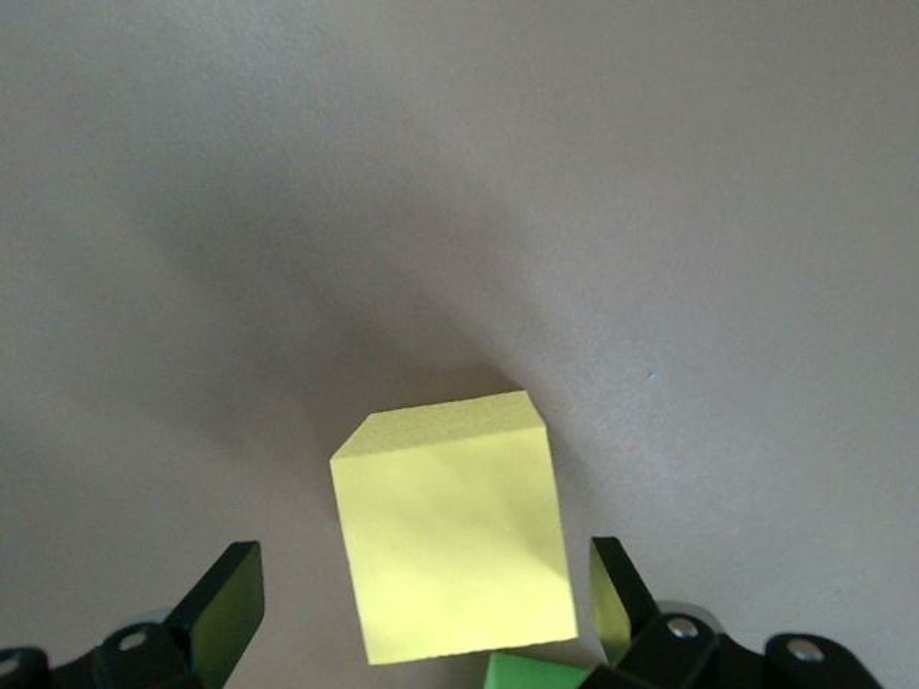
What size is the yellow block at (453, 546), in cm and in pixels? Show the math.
Real size ~ 7.8 cm
Opposite edges: (432, 405), (470, 650)
Size in pixels = sqrt((470 - 432)**2 + (650 - 405)**2) = 248 px
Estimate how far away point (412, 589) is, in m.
0.156
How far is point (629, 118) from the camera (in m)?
0.198
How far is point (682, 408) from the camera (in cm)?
20.7
